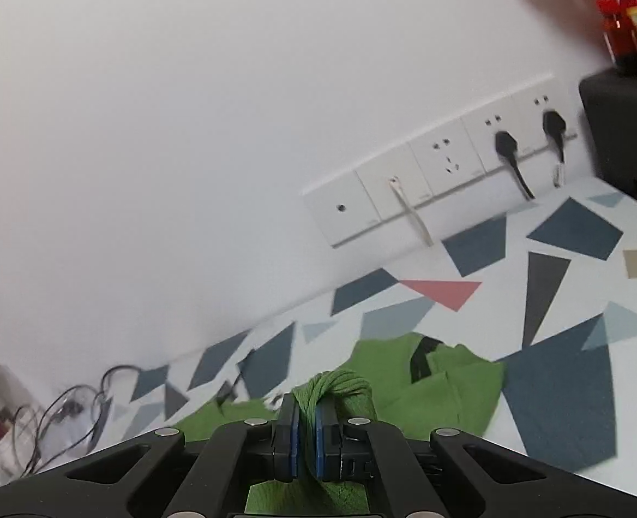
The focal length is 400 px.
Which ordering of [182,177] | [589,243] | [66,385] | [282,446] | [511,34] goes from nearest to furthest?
[282,446], [589,243], [511,34], [182,177], [66,385]

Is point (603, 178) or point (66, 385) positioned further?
point (66, 385)

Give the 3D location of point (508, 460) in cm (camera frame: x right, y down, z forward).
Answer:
(4.1, 4.1, 7.2)

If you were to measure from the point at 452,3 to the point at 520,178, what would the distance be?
0.27 m

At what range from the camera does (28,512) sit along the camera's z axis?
44 mm

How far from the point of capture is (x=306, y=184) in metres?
0.58

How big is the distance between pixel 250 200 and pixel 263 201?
0.02 meters

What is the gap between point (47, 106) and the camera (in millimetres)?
550

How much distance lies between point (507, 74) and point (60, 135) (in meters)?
0.70

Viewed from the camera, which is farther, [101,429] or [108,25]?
[101,429]

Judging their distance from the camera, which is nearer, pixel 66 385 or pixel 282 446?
pixel 282 446

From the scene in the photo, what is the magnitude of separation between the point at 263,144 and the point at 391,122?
18.2 cm

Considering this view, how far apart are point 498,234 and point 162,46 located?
54.1 cm

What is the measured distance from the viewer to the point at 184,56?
0.51 metres

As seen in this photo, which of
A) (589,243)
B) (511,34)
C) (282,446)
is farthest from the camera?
(511,34)

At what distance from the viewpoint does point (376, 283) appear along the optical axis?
57.6 centimetres

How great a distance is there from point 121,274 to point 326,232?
37.3 centimetres

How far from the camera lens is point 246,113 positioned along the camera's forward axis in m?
0.55

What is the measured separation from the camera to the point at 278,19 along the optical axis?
48.6cm

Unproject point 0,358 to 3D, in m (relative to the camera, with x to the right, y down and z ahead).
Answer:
(-0.842, 0.238, 0.810)

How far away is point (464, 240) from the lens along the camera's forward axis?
1.786ft

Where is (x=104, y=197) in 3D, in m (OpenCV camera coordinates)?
(-0.355, -0.111, 0.611)

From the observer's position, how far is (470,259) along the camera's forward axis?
49.8 centimetres
